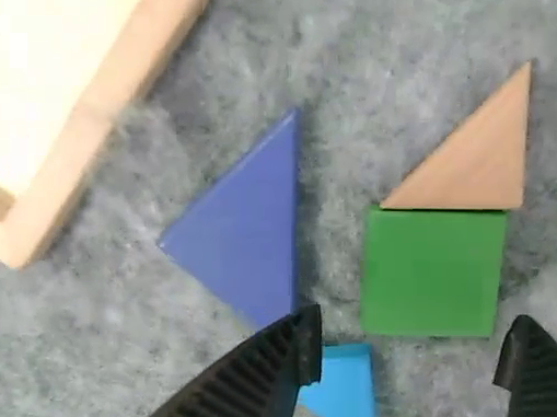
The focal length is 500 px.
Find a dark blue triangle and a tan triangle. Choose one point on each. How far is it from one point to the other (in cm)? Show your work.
Dark blue triangle: pixel (246, 226), depth ≈ 12.5 cm
Tan triangle: pixel (479, 157), depth ≈ 12.1 cm
Difference in the image plane ≈ 6.0 cm
Depth difference = 12.5 - 12.1 = 0.4 cm
Distance = √(difference in the image plane² + depth difference²) = √(6.0² + 0.4²) = 6.0 cm
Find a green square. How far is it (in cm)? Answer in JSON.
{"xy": [433, 271], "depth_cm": 12.9}
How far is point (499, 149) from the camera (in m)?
0.120
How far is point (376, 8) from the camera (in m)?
0.115
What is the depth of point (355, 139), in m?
0.126
